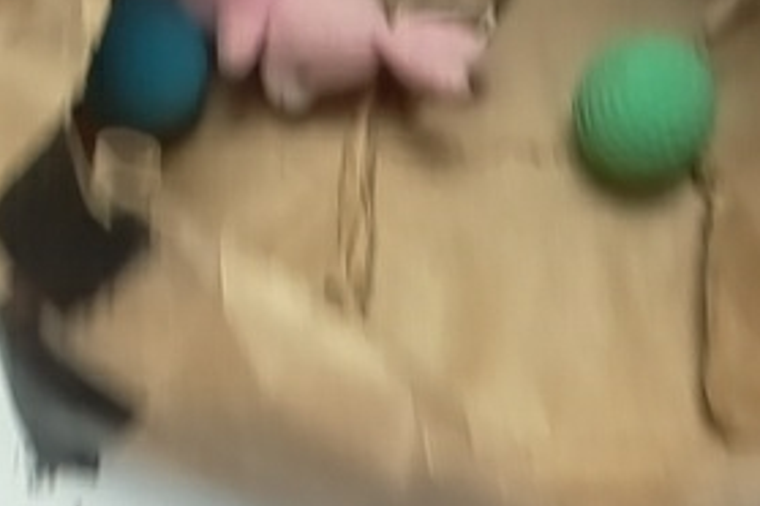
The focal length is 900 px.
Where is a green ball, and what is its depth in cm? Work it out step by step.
Location: (644, 96)
Edges: (644, 36), (644, 186)
Apparent size = 186 − 36 = 150 px
Real size ≈ 4.1 cm
Depth = focal length × real size / apparent size = 900 × 4.1 / 150 = 24.6 cm
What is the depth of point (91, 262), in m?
0.150
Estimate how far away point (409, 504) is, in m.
0.144
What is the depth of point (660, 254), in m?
0.272
